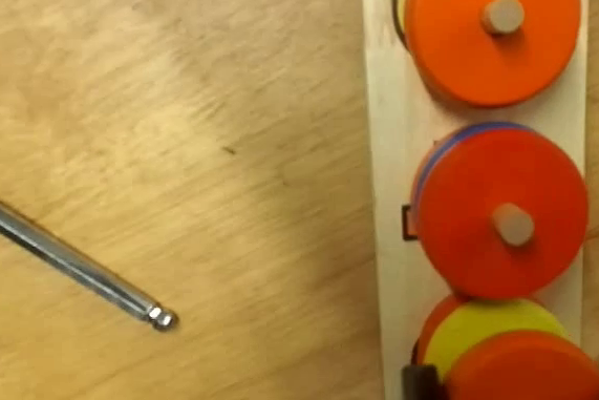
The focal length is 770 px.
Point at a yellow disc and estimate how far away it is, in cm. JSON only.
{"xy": [479, 319], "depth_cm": 17.8}
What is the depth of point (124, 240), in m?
0.210
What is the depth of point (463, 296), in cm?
18.8
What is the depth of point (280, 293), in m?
0.215
